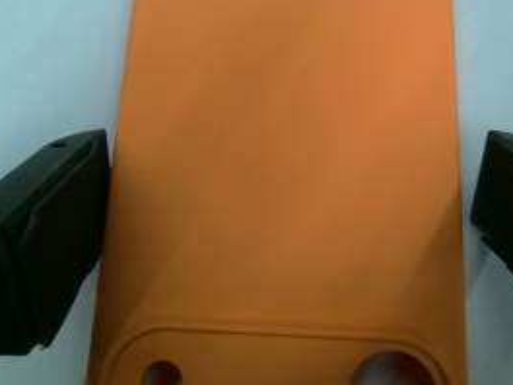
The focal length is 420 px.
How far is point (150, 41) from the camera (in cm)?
9.0
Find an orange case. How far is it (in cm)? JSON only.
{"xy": [284, 142], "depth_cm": 8.7}
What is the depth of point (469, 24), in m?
0.11
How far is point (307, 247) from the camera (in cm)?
8.3
